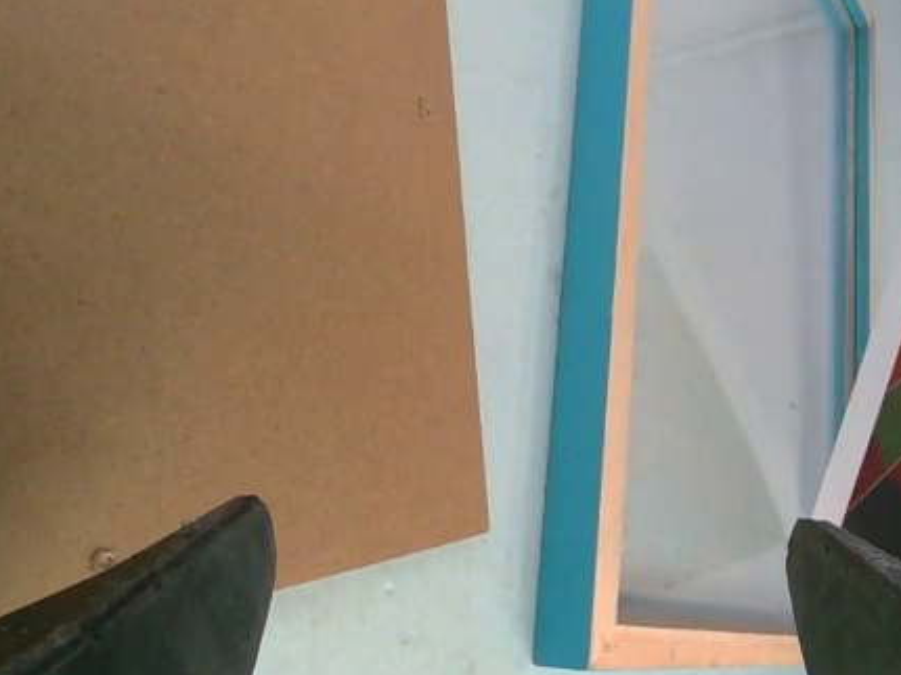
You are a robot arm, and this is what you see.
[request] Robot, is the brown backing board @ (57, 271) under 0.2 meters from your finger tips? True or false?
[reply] True.
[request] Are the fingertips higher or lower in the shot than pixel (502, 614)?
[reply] Higher.
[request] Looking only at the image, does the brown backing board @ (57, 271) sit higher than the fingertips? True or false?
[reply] True.
